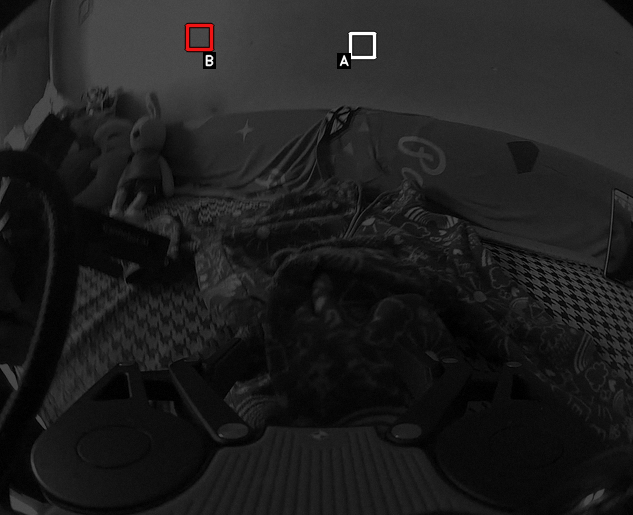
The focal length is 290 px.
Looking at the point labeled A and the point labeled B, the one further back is the point labeled B.
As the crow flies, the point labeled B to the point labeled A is 42.5 centimetres.
